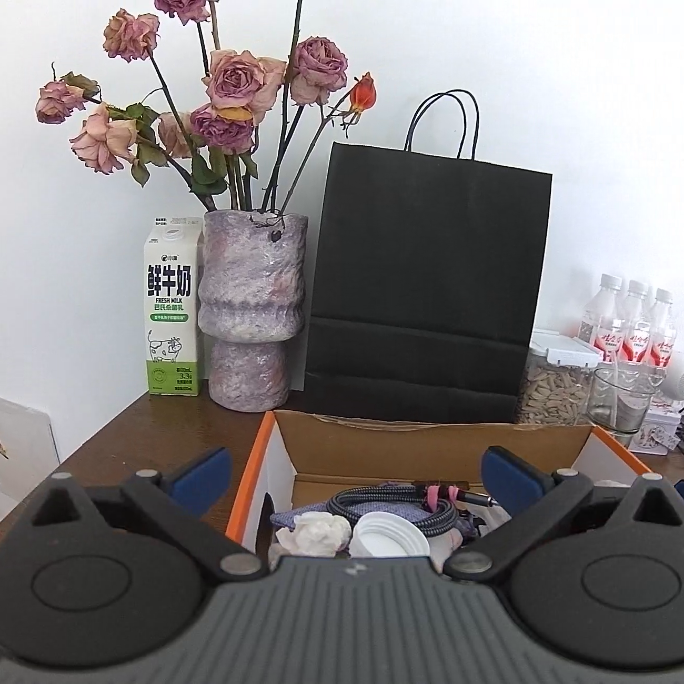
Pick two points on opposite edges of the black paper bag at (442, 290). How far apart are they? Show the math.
Physical size ≈ 24.9 cm
Endpoints: (314, 275), (536, 302)
Size in pixels = √((536 - 314)² + (302 - 275)²) = 224 px
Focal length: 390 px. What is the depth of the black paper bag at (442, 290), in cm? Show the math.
Depth = focal length × physical size / size in pixels = 390 × 24.9 / 224 = 43.4 cm
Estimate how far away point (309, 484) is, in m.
0.34
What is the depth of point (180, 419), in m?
0.43
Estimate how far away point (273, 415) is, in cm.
32.1
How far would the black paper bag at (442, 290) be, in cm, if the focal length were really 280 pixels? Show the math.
Depth = focal length × physical size / size in pixels = 280 × 24.9 / 224 = 31.1 cm
